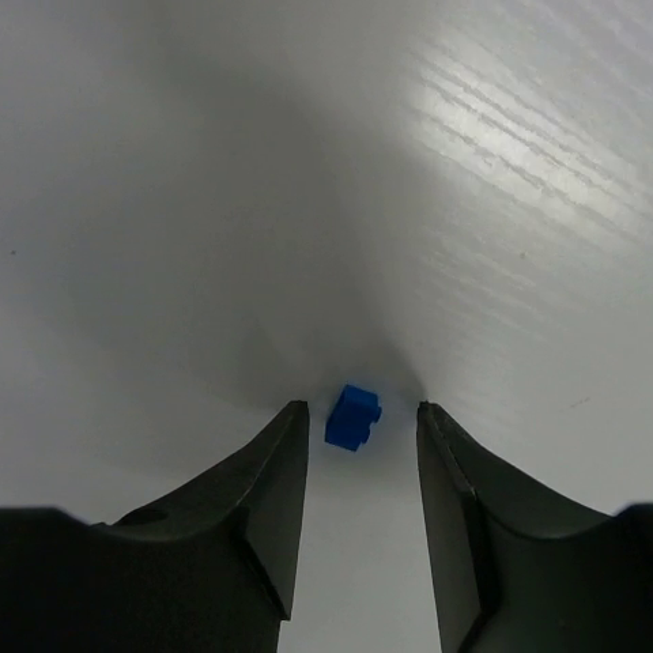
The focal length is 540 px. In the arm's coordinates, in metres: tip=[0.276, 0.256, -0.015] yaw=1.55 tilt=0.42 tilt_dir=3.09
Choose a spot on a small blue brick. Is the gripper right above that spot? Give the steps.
Small blue brick: pixel (357, 408)
Where the gripper would land: (361, 410)
Offset right in the picture: about -0.001 m
Offset up in the picture: about 0.001 m
Picture right, in the arm's axes = (cos(yaw), sin(yaw)) = (cos(1.55), sin(1.55)) = (0.021, 1.000)
Picture up, in the arm's axes = (-sin(yaw), cos(yaw)) = (-1.000, 0.021)
Move = offset right * picture right + offset up * picture up = -0.001 * (0.021, 1.000) + 0.001 * (-1.000, 0.021) = (-0.001, -0.001) m
Target = tip + move = (0.276, 0.256) + (-0.001, -0.001) = (0.275, 0.255) m
Distance to move = sqrt((-0.001)^2 + (-0.001)^2) = 0.001 m
Lined up (within 0.02 m)? 0.001 < 0.02, so yes
